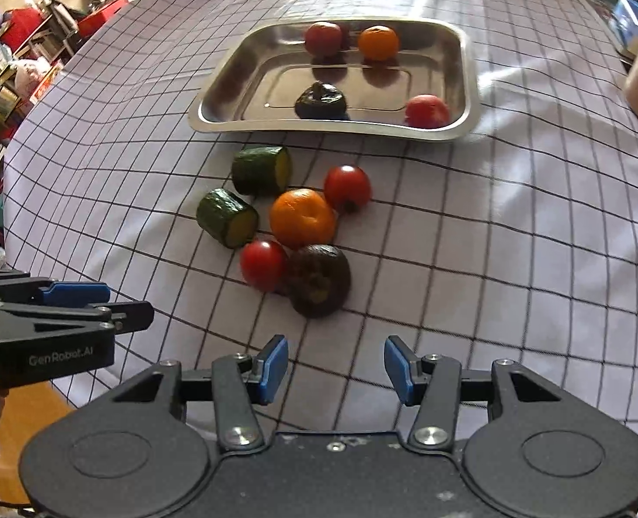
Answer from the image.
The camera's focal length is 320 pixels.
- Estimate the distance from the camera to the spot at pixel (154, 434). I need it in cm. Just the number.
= 5.3
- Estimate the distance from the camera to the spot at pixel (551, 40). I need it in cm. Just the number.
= 27.1
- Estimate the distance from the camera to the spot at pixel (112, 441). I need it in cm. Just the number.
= 4.8
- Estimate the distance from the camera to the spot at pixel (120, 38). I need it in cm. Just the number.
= 42.9
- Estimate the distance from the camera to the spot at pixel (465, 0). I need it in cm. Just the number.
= 32.6
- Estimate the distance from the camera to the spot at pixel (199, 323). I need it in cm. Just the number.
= 22.6
